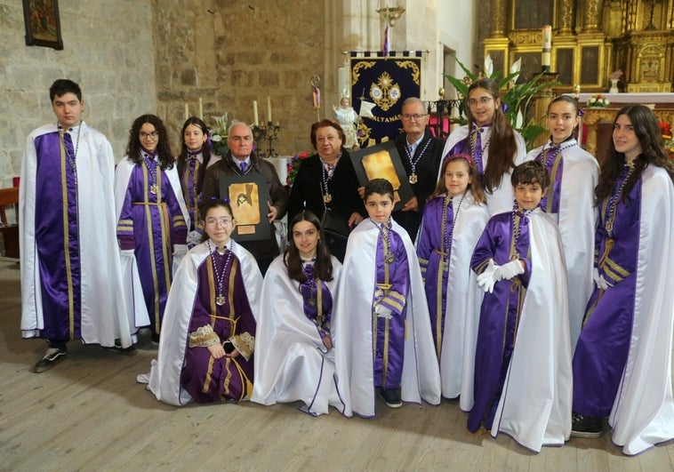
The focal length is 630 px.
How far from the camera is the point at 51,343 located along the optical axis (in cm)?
450

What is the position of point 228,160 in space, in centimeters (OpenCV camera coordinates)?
(-76, -53, 441)

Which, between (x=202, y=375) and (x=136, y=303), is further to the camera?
(x=136, y=303)

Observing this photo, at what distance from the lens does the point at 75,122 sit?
4301 millimetres

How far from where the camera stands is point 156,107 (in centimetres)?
966

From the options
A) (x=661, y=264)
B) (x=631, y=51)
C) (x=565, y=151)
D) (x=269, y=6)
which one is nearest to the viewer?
(x=661, y=264)

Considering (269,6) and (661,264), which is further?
(269,6)

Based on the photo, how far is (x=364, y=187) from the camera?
13.2 feet

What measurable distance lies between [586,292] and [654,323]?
464mm

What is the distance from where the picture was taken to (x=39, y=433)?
3482 millimetres

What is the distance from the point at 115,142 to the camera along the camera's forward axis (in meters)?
9.02

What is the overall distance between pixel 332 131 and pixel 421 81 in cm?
254

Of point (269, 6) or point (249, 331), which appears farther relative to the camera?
point (269, 6)

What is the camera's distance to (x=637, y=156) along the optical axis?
3225 mm

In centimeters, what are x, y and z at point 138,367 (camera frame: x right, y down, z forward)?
(-139, 92, 441)

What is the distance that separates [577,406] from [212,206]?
239 cm

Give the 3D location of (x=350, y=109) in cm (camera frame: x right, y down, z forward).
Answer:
(12, -106, 530)

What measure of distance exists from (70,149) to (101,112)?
4779mm

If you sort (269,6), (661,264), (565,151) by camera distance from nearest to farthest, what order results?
(661,264), (565,151), (269,6)

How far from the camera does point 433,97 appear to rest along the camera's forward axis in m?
9.74

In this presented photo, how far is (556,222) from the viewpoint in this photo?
345 centimetres

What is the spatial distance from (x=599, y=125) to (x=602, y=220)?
506cm

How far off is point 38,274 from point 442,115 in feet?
11.7
